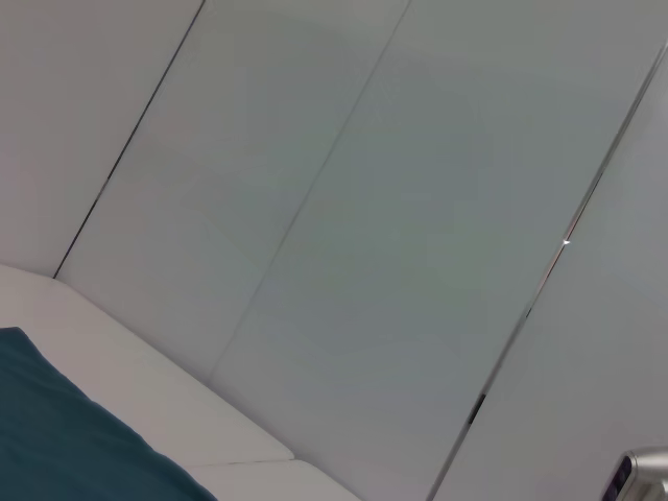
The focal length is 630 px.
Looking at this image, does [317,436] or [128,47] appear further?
[128,47]

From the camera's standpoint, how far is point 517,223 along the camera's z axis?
2.869ft

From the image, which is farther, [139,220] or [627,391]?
[139,220]

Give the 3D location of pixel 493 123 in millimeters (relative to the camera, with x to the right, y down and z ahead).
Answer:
(240, -191, 927)

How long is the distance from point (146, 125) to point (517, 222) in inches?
27.87

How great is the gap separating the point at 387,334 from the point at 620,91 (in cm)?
45.7

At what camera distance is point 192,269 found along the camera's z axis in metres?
1.093

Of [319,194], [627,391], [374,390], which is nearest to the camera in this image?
[627,391]

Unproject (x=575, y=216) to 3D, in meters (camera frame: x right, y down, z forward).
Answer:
(0.327, -0.051, 0.845)

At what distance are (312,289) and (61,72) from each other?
53.8 centimetres

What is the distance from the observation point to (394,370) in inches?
35.36

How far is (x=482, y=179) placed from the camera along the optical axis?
91.3cm

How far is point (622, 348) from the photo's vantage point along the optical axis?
30.68 inches

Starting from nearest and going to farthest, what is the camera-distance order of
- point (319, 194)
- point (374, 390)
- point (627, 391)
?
point (627, 391)
point (374, 390)
point (319, 194)

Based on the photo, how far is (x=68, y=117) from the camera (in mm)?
1080

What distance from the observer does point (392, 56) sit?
3.372ft

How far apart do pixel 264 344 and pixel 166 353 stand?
184 mm

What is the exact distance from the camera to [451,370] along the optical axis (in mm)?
863

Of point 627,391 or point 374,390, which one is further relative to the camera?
point 374,390

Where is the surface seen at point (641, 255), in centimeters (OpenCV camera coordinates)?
(39.0, 0.0, 79.7)

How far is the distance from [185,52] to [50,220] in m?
0.394

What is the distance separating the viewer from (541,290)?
83.8 cm

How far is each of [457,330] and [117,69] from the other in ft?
2.411
